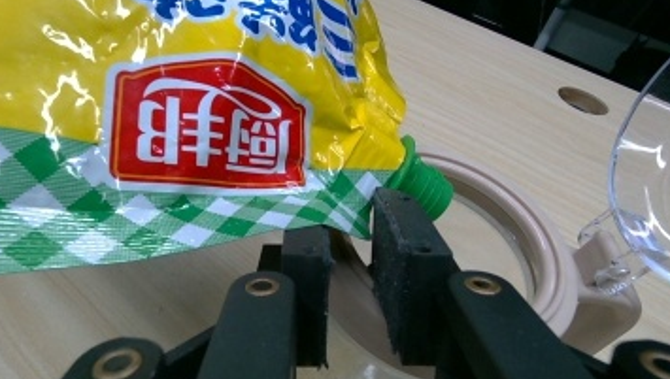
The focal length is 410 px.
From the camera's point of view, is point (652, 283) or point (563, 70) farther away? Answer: Point (563, 70)
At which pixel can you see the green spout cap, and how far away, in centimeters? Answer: (423, 185), 10.7 cm
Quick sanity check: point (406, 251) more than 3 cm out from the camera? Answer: Yep
